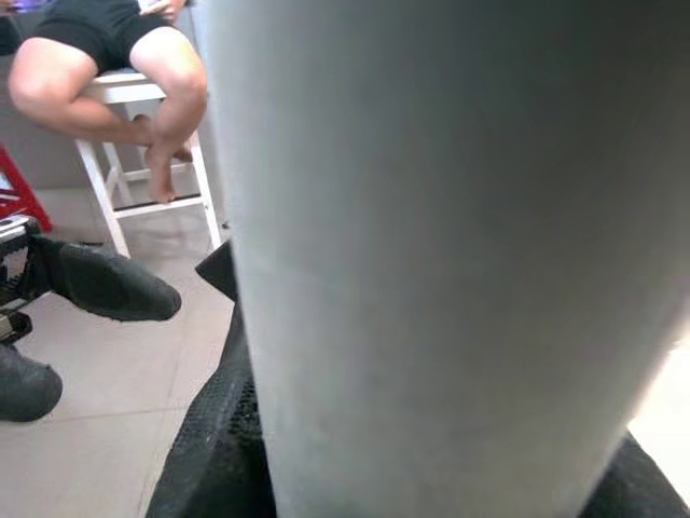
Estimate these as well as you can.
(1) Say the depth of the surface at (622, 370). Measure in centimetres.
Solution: 5.4 centimetres.
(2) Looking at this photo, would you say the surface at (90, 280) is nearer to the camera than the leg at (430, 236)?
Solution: No.
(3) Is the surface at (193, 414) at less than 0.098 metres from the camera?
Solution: Yes.
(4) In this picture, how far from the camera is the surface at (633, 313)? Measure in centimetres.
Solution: 5.0 centimetres.
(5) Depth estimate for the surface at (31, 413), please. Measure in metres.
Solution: 0.189 metres.
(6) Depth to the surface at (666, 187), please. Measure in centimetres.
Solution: 4.3 centimetres.
